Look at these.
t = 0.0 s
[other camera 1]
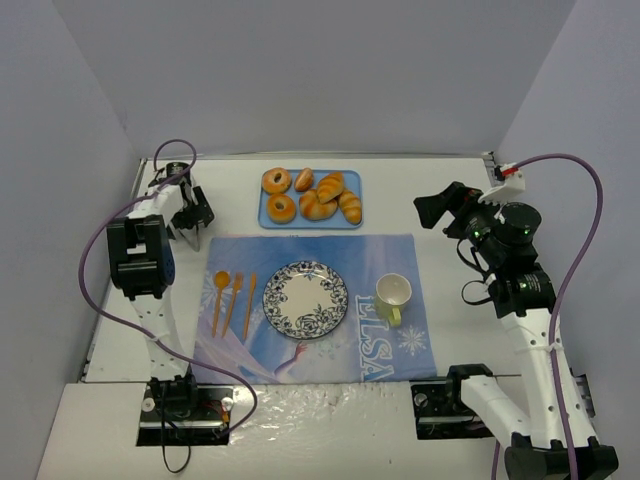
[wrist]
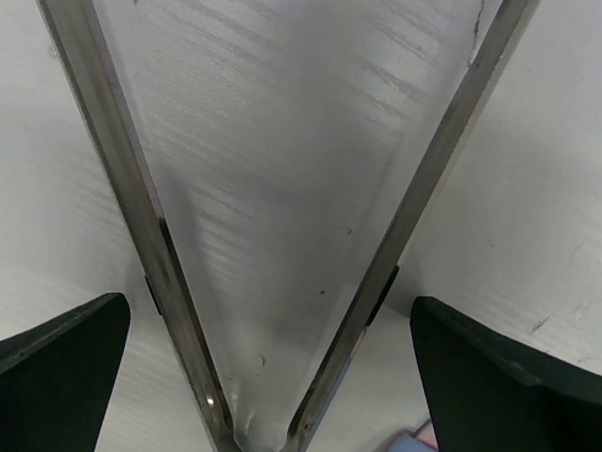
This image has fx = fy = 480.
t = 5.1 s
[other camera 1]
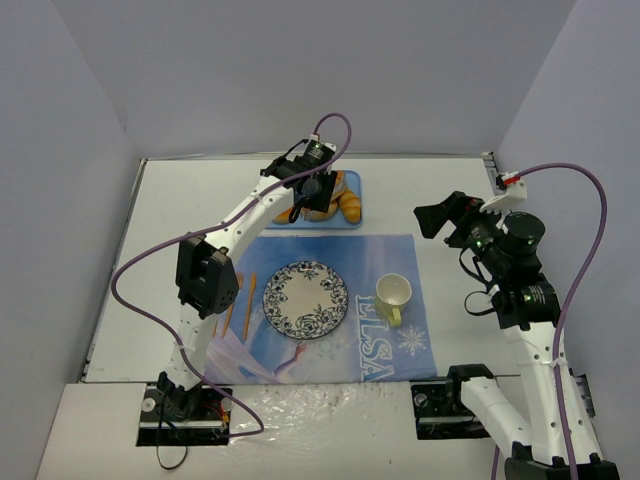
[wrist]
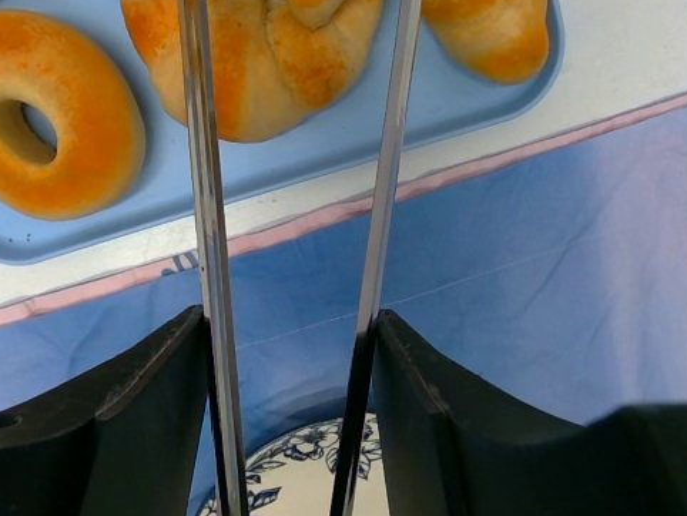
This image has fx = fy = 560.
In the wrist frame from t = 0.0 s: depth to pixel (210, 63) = 127 mm
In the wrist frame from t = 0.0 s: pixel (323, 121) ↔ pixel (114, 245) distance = 74 mm
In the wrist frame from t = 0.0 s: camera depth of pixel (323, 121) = 132 mm
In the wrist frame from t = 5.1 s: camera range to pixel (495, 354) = 298 mm
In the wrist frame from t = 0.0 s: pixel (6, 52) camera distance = 128 mm
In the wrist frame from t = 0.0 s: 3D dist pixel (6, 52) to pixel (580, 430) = 153 mm
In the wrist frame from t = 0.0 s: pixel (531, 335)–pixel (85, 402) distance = 134 mm
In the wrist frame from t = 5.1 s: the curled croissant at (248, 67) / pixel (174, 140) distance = 70 mm
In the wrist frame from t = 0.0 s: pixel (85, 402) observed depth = 117 mm
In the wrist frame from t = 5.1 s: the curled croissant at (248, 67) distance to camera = 215 mm
